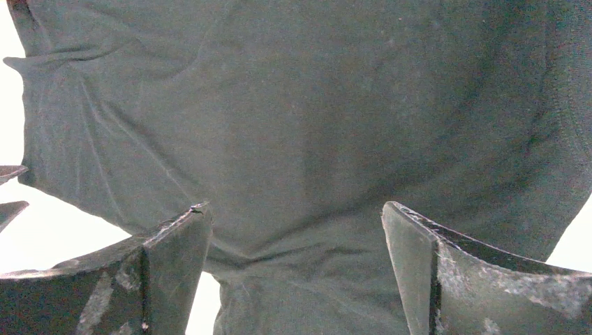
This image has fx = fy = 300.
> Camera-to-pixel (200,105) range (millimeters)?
I'd say 306 mm.
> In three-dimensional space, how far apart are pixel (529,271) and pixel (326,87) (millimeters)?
That's roughly 202 mm.
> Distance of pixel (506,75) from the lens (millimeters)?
Looks like 188 mm.
